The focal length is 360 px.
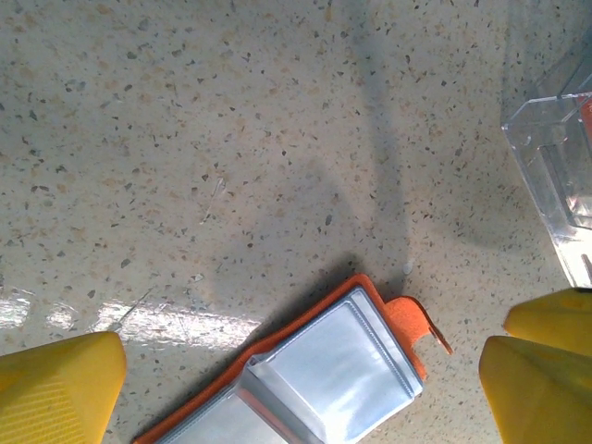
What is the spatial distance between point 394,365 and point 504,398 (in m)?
0.13

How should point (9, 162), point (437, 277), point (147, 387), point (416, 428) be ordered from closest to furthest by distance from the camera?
point (9, 162) < point (147, 387) < point (437, 277) < point (416, 428)

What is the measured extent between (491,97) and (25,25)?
0.698ft

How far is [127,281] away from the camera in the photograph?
0.15 m

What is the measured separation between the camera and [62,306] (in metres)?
0.15

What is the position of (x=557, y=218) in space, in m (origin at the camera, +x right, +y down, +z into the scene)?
(0.181, -0.002, 0.247)

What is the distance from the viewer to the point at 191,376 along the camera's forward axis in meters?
0.18

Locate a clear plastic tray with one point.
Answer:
(555, 177)

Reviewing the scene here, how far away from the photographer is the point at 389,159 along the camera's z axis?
0.606 feet

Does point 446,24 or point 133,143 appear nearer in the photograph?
point 133,143

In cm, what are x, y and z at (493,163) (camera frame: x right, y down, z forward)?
(11.7, -3.5, 21.2)

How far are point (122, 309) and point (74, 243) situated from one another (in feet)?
0.12

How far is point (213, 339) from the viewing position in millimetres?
177

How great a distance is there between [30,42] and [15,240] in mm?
71

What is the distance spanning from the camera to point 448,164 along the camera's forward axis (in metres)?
0.20

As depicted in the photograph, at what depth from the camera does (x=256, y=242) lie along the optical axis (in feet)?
0.56

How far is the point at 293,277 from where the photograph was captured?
184mm

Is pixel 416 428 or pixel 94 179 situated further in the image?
pixel 416 428
